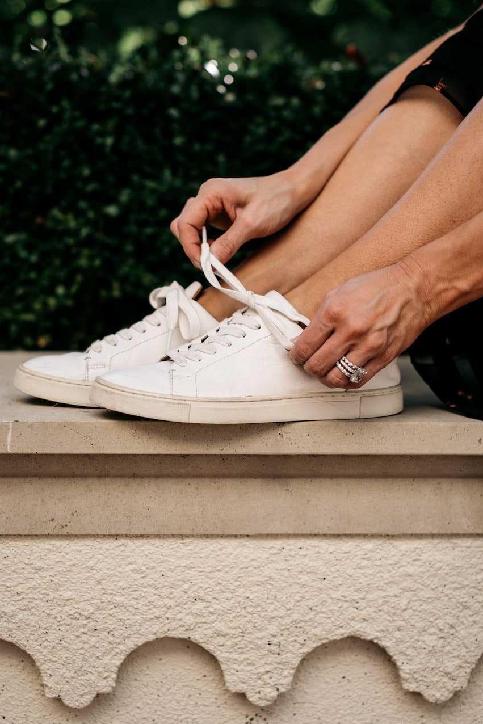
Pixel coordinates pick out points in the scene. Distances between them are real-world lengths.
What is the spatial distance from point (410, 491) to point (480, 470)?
0.41 feet

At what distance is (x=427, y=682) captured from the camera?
1.24 metres

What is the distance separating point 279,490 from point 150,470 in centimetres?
22

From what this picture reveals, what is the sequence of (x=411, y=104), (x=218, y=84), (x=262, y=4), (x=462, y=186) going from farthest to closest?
(x=262, y=4)
(x=218, y=84)
(x=411, y=104)
(x=462, y=186)

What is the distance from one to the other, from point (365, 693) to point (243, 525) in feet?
1.17

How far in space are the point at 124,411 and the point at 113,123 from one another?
127cm

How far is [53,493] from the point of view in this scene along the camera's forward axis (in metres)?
1.21

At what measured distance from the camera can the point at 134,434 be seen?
1.18 meters

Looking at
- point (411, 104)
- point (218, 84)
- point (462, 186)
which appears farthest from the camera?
point (218, 84)

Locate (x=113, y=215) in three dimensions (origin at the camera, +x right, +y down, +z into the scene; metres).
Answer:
(-0.38, -0.44, 2.16)

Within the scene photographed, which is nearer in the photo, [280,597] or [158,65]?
[280,597]

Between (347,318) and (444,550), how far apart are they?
465 mm

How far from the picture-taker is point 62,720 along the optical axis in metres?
1.22

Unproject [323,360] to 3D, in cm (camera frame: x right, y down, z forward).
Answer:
(12, 0, 111)

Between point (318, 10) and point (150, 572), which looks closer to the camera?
point (150, 572)

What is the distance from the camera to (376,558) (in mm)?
1251

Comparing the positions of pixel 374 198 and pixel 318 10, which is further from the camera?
pixel 318 10

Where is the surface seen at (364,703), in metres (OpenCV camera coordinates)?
(0.21, 0.58, 1.26)

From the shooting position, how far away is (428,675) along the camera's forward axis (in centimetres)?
125

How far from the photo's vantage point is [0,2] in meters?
2.89

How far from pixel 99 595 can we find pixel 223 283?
0.70m

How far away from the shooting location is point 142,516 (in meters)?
1.22

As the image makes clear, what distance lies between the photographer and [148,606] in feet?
4.00
